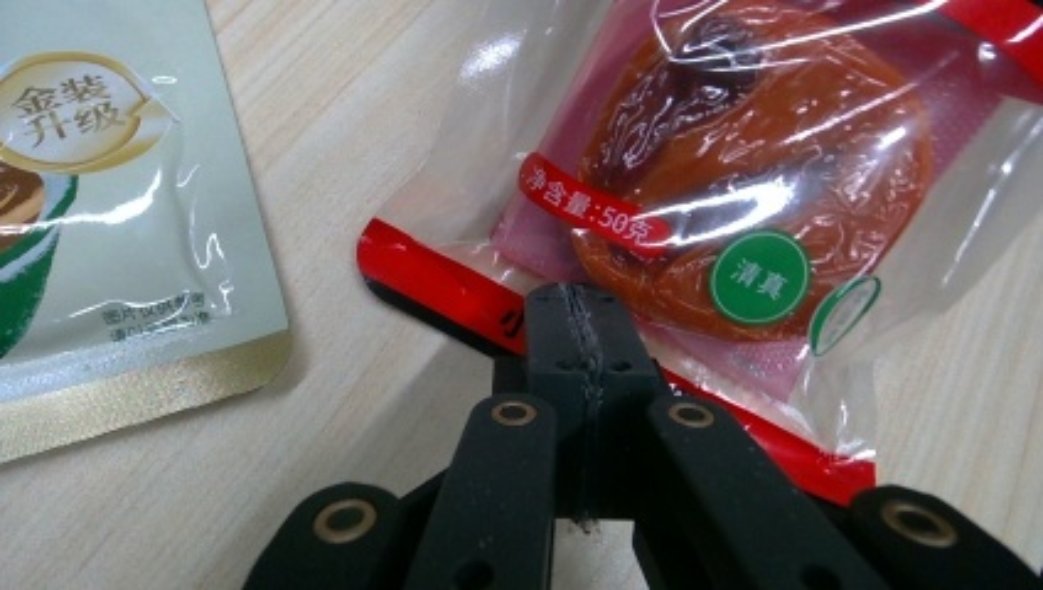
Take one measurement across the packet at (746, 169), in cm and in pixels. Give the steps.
Actual size ~ 13.9 cm
Edge pixels: (476, 48), (979, 274)
Apparent size = sqrt((979 - 476)**2 + (274 - 48)**2) = 551 px
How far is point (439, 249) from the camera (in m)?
0.115
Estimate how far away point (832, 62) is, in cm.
9.6
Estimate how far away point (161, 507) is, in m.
0.096
